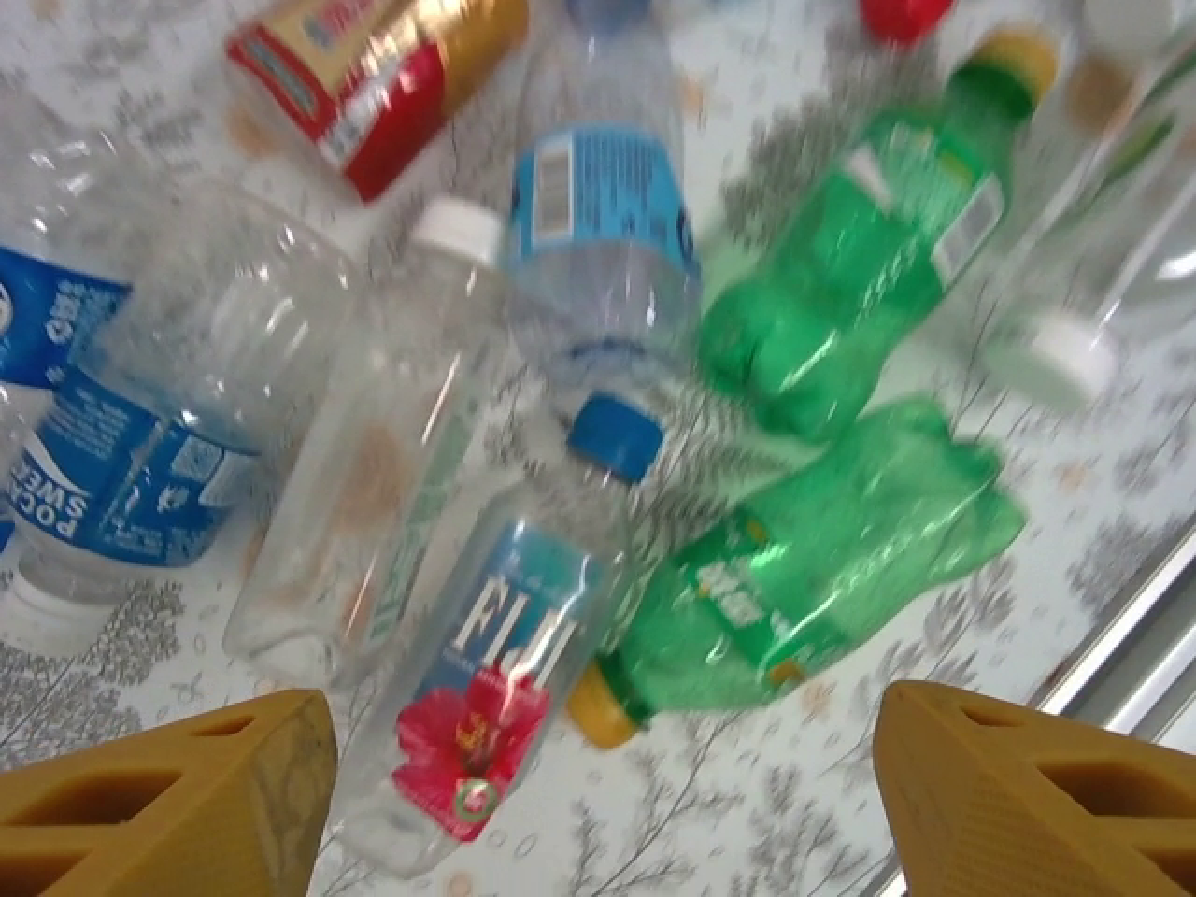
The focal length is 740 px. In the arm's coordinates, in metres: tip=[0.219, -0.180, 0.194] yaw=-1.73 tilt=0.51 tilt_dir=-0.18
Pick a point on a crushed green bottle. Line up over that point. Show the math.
Crushed green bottle: pixel (823, 563)
Where the gripper would land: (599, 586)
Offset right in the picture: about 0.070 m
Offset up in the picture: about 0.007 m
Picture right, in the arm's axes = (cos(yaw), sin(yaw)) = (cos(-1.73), sin(-1.73)) = (-0.159, -0.987)
Picture up, in the arm's axes = (-sin(yaw), cos(yaw)) = (0.987, -0.159)
Move = offset right * picture right + offset up * picture up = 0.070 * (-0.159, -0.987) + 0.007 * (0.987, -0.159) = (-0.004, -0.070) m
New position = tip + move = (0.219, -0.180) + (-0.004, -0.070) = (0.215, -0.250) m
Length of the move = sqrt((-0.004)^2 + (-0.070)^2) = 0.070 m
Already lined up (within 0.02 m)? 0.070 >= 0.02, so no
